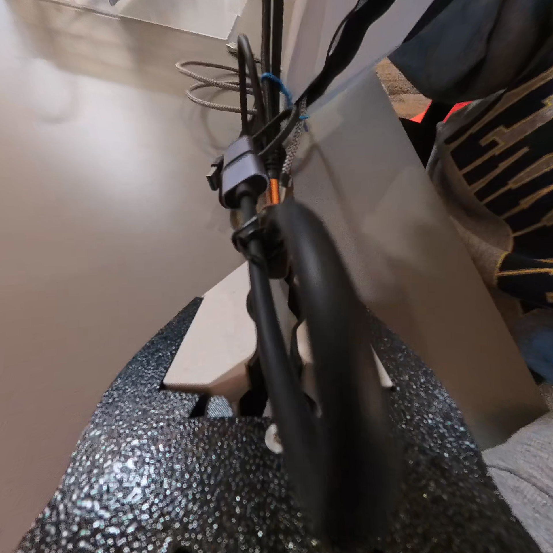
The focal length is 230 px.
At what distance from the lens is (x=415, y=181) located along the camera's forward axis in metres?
0.225

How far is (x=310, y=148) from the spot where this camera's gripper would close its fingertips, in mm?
137

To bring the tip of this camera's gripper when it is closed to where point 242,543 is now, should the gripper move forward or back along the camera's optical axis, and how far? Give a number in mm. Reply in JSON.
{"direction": "back", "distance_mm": 115}

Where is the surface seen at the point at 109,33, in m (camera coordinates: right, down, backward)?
(-0.187, -0.271, -0.259)

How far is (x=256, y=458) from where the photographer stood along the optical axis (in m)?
0.047

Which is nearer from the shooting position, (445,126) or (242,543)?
(242,543)

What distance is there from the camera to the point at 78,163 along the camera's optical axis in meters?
0.192

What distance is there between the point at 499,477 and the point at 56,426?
0.755 feet

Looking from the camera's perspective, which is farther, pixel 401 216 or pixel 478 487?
pixel 401 216

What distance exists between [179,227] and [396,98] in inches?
72.65

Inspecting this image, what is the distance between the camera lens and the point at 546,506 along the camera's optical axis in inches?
3.91

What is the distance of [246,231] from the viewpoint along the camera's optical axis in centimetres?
9.5

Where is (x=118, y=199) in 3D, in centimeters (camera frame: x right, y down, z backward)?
(-12.5, -6.1, -18.4)

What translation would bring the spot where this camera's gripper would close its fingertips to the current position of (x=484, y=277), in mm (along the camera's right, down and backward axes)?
(202, 16, -74)

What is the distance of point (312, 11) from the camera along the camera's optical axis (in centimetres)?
9.6

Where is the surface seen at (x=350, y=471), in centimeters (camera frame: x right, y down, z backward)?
(1.4, 3.8, -4.5)

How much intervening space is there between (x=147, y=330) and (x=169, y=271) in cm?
4.3

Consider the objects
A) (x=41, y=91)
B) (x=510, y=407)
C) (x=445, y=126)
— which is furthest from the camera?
(x=445, y=126)

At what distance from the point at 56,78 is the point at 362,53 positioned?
29.1 centimetres

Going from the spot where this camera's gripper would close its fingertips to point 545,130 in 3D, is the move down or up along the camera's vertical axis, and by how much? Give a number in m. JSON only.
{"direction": "up", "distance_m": 0.114}

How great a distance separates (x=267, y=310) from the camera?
7.3 centimetres

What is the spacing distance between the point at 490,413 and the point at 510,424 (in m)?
0.014

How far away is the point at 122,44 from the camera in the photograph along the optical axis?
254 millimetres

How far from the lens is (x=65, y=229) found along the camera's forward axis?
170 millimetres

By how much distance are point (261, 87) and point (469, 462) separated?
17.3cm

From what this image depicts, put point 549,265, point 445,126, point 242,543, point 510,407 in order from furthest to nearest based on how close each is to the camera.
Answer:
1. point 445,126
2. point 549,265
3. point 510,407
4. point 242,543

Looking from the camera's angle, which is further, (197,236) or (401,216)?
(401,216)
